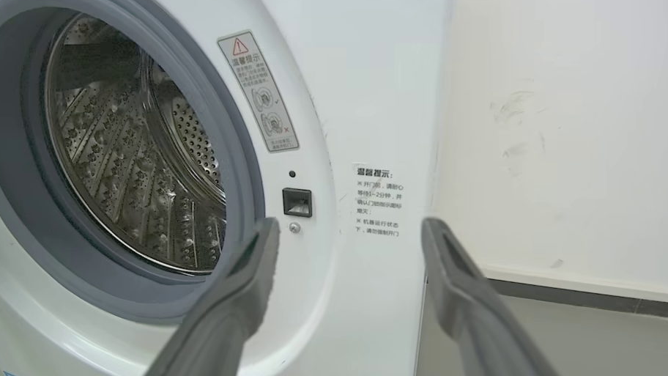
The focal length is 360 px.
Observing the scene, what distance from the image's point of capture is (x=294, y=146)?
26.2 centimetres

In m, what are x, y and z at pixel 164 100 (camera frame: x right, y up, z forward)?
(-0.326, 0.169, 0.709)

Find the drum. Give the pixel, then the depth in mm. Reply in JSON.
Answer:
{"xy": [119, 153], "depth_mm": 676}

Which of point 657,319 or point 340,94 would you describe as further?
point 657,319

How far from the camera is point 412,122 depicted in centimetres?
21.2

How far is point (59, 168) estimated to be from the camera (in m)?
0.466

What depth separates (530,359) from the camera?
0.213 feet

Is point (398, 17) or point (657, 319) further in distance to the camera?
point (657, 319)

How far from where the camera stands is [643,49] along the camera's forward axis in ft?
2.096

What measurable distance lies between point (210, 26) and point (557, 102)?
71.0 centimetres

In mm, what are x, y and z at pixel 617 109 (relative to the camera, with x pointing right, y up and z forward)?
(552, 154, 683)

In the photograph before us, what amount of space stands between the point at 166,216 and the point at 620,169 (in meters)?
0.911

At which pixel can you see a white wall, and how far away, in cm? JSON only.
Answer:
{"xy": [611, 95], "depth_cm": 67.9}

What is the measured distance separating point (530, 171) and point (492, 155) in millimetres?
87

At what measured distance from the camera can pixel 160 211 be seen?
694 mm

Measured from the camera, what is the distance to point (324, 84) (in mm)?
218

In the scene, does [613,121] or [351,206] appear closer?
[351,206]

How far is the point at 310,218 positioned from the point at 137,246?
13.40 inches

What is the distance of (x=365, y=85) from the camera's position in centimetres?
21.2
